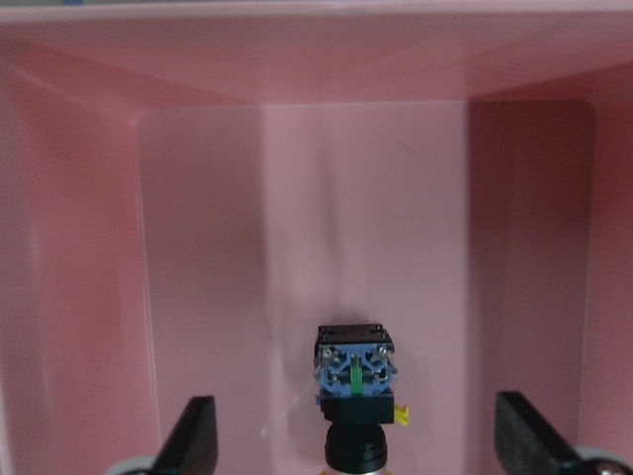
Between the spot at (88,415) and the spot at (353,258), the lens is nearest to the spot at (88,415).
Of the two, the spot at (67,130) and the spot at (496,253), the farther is the spot at (496,253).
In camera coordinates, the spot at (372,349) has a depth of 20.0 cm.
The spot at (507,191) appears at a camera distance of 22.1 cm.
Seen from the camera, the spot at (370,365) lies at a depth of 20.0 cm.
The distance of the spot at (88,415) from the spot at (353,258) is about 12.8 cm.
